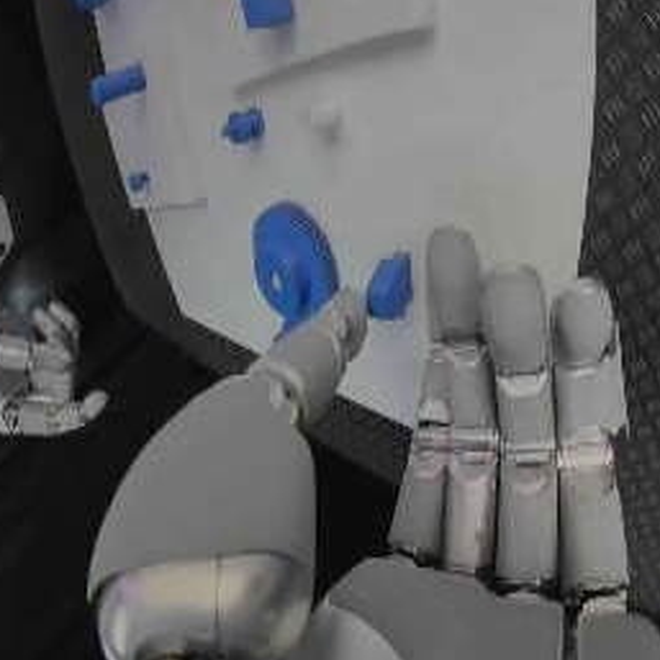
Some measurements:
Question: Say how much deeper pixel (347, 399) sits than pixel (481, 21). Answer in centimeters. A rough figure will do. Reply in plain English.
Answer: Roughly 15 centimeters.

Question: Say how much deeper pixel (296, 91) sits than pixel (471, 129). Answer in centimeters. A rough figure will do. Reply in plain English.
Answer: Roughly 4 centimeters.

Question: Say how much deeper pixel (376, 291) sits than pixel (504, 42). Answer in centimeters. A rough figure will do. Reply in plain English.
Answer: Roughly 5 centimeters.

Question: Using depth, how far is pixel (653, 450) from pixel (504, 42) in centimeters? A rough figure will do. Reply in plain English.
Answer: ~14 centimeters

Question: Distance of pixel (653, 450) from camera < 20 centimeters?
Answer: Yes

